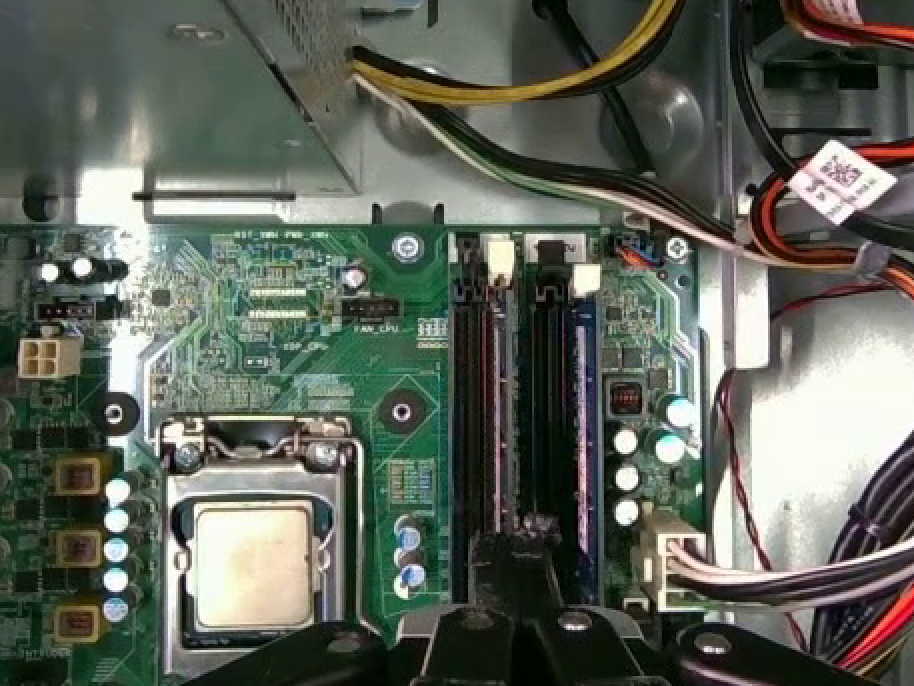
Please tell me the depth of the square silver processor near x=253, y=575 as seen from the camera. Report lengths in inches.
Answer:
7.9 inches.
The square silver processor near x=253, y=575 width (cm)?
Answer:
3.1 centimeters.
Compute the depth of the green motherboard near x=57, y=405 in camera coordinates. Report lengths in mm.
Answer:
206 millimeters.
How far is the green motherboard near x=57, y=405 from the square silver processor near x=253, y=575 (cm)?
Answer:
6.8 centimeters.
